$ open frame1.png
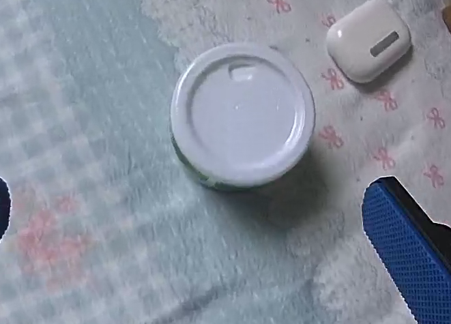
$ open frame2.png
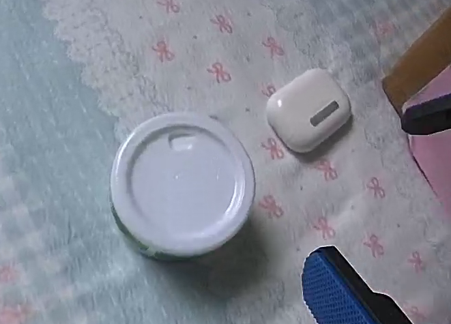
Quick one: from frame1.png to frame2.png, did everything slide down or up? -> Down.
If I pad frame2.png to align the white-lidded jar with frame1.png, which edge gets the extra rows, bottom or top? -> Bottom.
